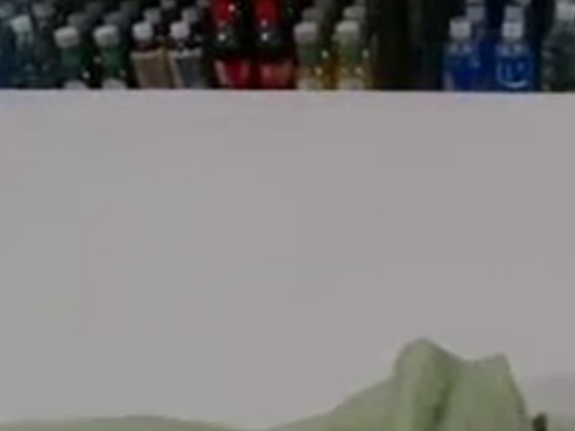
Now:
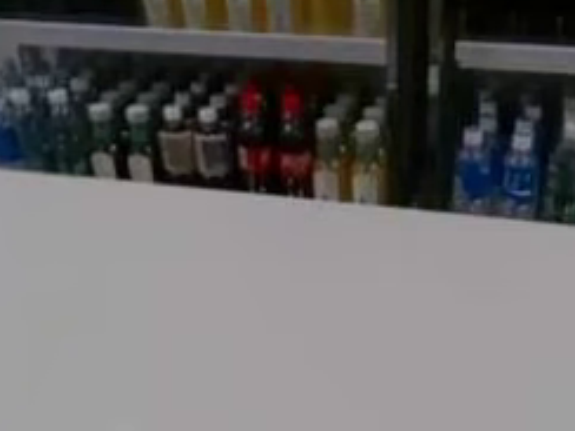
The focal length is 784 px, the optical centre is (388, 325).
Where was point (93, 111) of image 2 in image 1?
[60, 37]
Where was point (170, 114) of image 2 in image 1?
[141, 32]
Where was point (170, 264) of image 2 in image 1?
[130, 170]
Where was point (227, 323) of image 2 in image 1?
[193, 226]
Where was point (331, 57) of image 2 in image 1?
out of view
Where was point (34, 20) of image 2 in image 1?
out of view
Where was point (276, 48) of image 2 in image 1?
out of view
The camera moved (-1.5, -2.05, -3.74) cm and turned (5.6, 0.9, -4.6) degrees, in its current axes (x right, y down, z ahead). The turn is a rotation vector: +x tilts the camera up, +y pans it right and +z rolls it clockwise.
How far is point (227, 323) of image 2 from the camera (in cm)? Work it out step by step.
Same point in image 1: (193, 226)
Lens distortion: small
Corrected for the turn = (193, 226) rotated by (-5.6, -0.9, 4.6) degrees = (187, 287)
Parallax in x = 187 - 227 = -40 px
Pixels from centre = 187 - 388 = -201 px
Depth = (focal length * move right - pixels from centre * move ahead) / parallax = (784 * (-1.5) - (-201) * (-3.74)) / (-40) = (-1176 - 751.74) / (-40) = -1927.74 / (-40) = 48.2 cm
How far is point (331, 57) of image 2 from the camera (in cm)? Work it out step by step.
Same point in image 1: out of view, so can't triangulate
Depth ~ 126.4 cm
